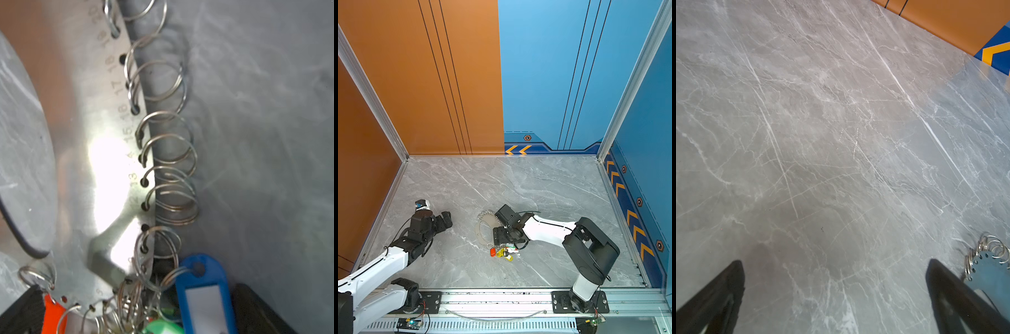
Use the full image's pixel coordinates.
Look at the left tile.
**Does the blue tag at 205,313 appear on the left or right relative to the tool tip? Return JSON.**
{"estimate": "right"}

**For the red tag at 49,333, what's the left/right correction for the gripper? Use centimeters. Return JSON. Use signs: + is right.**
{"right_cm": -4.4}

